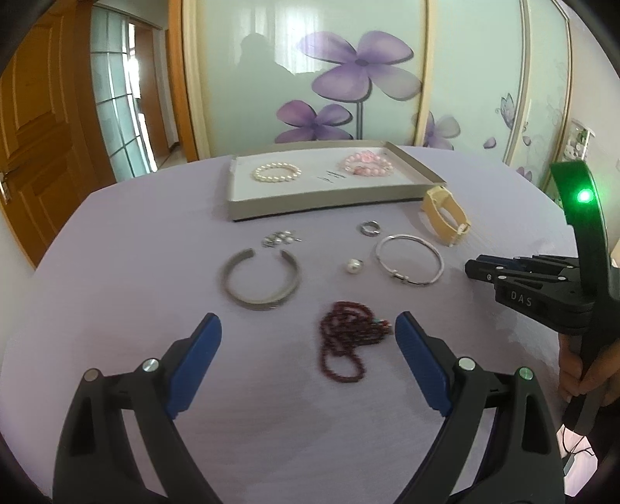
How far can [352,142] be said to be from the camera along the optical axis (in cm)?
41.7

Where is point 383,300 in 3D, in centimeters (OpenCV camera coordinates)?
(6.1, 3.9, 18.7)

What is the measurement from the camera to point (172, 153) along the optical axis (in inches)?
114.83

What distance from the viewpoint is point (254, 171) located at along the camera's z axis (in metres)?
0.351

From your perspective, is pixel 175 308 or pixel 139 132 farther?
pixel 139 132

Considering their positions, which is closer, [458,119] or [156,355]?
[156,355]

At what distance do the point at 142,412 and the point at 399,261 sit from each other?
0.225 m

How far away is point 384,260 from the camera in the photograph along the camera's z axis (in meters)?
0.220

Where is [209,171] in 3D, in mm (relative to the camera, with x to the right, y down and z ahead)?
(-176, -143, 377)

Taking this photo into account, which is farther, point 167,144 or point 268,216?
point 167,144

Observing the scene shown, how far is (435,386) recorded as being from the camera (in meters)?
0.066

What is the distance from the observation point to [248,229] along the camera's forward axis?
0.254 meters

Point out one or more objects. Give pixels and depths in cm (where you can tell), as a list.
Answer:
- thin silver bangle (409, 259)
- grey tray (310, 202): 26.7 cm
- yellow watch (446, 215)
- dark red bead necklace (349, 341)
- pearl earring (355, 266): 20.5 cm
- white pearl bracelet (276, 171)

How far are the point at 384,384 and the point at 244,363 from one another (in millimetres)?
96

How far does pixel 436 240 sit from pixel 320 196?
0.142 metres

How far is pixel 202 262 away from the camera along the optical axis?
0.217m

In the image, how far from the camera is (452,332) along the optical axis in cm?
15.9

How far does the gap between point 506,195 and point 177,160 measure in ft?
10.945
